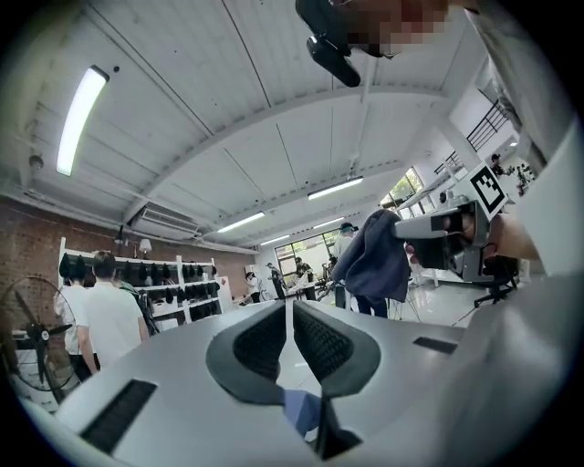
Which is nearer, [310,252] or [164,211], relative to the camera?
[164,211]

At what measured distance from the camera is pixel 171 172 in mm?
1362

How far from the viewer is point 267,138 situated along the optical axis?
5.216 feet

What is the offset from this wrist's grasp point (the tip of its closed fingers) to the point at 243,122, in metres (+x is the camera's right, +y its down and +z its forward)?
(-0.521, -1.278, 1.111)

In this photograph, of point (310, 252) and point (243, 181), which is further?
point (310, 252)

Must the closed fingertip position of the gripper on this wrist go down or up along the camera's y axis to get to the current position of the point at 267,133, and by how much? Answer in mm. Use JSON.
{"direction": "up", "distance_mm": 1343}

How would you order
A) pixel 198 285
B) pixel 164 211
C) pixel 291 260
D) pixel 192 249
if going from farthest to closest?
pixel 291 260, pixel 192 249, pixel 198 285, pixel 164 211

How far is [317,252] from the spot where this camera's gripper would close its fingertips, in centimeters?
482.3

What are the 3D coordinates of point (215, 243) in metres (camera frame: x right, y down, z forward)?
(-2.186, 0.289, 3.764)

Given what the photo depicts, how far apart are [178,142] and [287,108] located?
131.6 centimetres

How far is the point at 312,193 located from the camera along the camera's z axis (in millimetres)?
2651

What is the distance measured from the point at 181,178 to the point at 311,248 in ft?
13.811

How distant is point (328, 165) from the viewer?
2.451 metres

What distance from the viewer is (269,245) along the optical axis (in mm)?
4858

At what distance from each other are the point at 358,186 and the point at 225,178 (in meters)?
3.251

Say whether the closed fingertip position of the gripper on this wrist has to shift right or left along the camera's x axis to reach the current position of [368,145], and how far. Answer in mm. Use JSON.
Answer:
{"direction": "right", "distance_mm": 1417}

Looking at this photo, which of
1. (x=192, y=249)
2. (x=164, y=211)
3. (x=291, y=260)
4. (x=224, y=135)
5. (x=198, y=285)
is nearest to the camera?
(x=224, y=135)

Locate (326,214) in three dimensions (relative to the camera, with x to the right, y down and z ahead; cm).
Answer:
(121.2, -65.4, 450.8)

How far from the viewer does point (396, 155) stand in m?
2.434

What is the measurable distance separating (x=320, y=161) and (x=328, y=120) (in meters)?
0.832

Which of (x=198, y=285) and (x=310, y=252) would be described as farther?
(x=310, y=252)

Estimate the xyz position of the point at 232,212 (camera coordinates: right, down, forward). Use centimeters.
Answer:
(-140.8, -51.9, 318.6)

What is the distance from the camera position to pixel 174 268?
6.807 feet

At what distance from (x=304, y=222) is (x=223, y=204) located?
8.574 ft

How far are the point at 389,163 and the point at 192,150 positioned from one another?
3.915 meters

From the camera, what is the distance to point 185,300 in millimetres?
2063

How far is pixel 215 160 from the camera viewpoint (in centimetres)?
165.9
